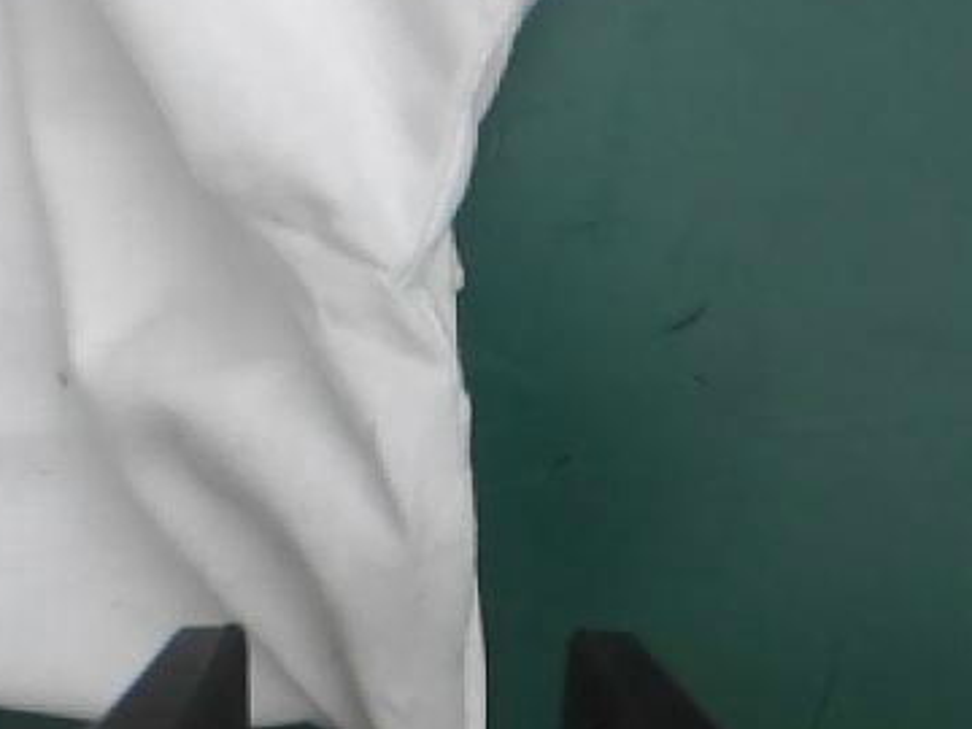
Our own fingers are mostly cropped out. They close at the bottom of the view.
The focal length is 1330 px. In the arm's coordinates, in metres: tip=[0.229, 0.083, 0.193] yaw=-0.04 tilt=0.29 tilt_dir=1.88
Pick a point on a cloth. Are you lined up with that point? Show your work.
Cloth: at (4, 141)
Going straight down, the gripper lands at: (454, 527)
Error right in the picture ≈ -0.082 m
Error up in the picture ≈ 0.062 m
Picture right, in the arm's axes = (cos(yaw), sin(yaw)) = (cos(-0.04), sin(-0.04)) = (0.999, -0.040)
Picture up, in the arm's axes = (-sin(yaw), cos(yaw)) = (0.040, 0.999)
Move = error right × picture right + error up × picture up = -0.082 × (0.999, -0.040) + 0.062 × (0.040, 0.999) = (-0.079, 0.065) m
New position = tip + move = (0.229, 0.083) + (-0.079, 0.065) = (0.150, 0.148) m
Distance to move = √((-0.079)² + 0.065²) = 0.102 m
Lined up (within 0.02 m)? 0.102 ≥ 0.02, so no
